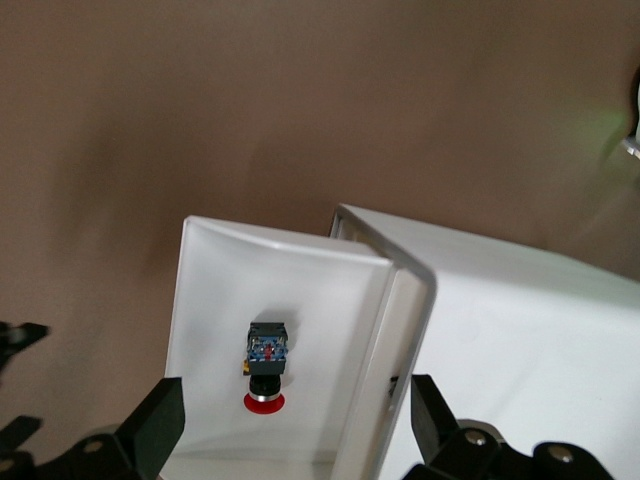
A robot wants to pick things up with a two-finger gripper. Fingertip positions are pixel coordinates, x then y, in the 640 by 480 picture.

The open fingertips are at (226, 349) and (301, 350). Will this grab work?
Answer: Yes

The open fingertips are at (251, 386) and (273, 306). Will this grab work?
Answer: No

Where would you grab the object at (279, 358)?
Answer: [[234, 347], [293, 350]]

